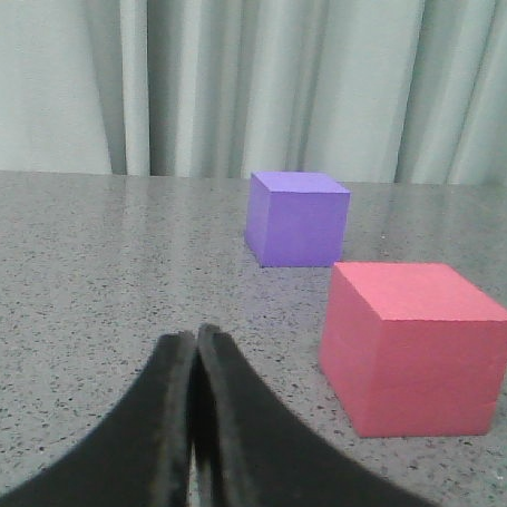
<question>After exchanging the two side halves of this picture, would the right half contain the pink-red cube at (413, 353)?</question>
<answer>no</answer>
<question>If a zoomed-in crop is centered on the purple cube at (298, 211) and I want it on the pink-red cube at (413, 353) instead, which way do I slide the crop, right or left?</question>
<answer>right</answer>
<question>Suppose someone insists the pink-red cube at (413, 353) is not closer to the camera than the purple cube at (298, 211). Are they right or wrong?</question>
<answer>wrong</answer>
